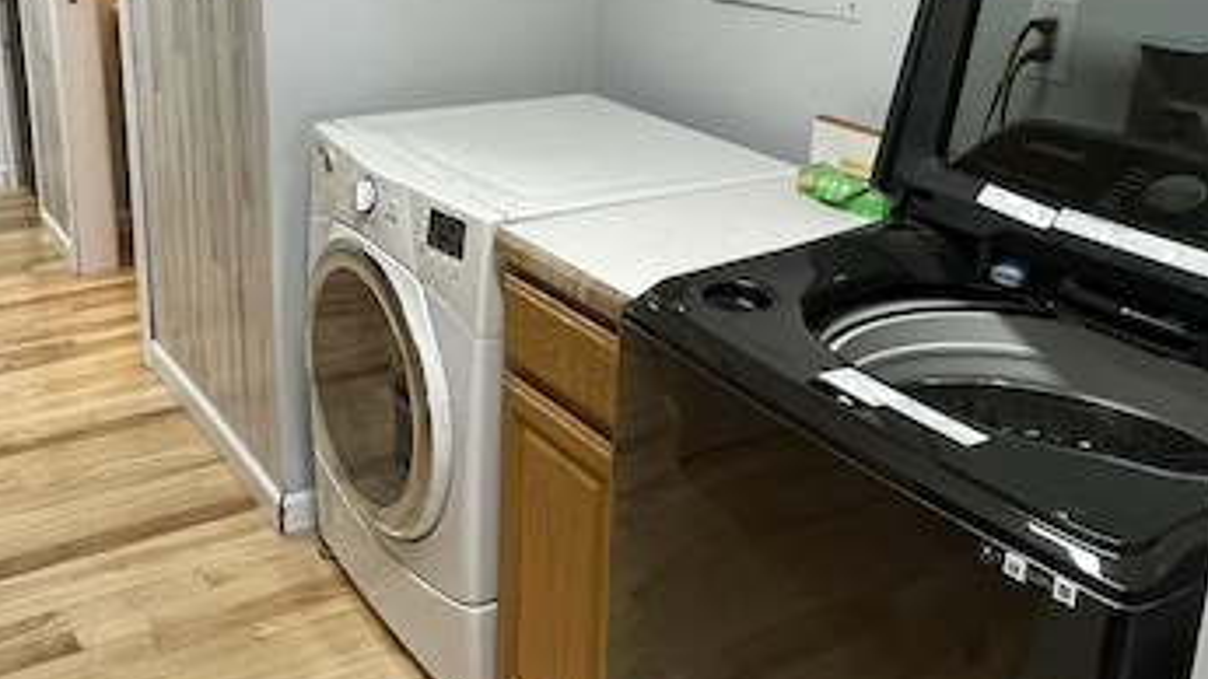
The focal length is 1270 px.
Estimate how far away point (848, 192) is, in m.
1.90
